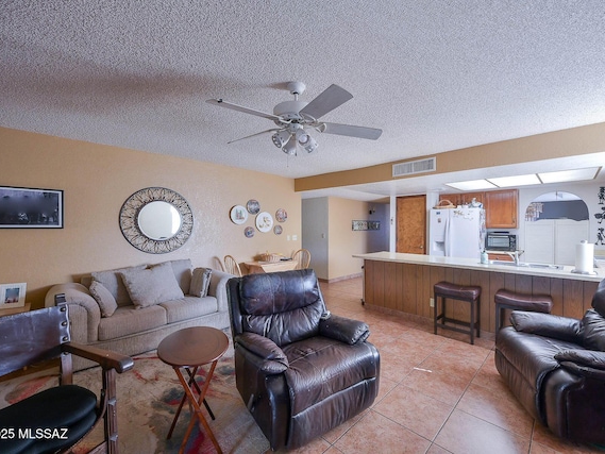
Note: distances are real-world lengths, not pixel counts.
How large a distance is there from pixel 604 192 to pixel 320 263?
216 inches

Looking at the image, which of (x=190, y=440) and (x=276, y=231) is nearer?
(x=190, y=440)

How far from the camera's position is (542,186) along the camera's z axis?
15.8 ft

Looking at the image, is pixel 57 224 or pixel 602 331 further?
pixel 57 224

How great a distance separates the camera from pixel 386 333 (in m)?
3.43

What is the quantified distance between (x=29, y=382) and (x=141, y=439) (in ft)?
5.23

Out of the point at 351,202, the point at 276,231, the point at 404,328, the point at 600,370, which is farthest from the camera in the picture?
the point at 351,202

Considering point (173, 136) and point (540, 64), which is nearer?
point (540, 64)

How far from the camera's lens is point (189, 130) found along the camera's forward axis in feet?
9.79

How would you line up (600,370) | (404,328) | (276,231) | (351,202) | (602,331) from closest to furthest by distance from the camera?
(600,370) < (602,331) < (404,328) < (276,231) < (351,202)

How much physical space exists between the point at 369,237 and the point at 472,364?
5.37 metres

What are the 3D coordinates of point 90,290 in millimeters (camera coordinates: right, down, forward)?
(-2258, 687, 2990)

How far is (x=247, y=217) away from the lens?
16.2ft

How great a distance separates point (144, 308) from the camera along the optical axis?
317 cm

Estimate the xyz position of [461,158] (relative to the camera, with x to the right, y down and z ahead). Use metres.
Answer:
(2.11, -0.89, 3.40)

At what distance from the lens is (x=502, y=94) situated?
2006 mm

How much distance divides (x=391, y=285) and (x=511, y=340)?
211cm

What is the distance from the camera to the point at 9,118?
273 cm

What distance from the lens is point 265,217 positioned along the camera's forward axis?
518 centimetres

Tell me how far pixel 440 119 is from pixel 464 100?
38 cm

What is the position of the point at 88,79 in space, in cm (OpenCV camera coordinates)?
(-152, -106, 199)

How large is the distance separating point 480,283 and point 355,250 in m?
4.01

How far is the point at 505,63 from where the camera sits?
1.64 metres
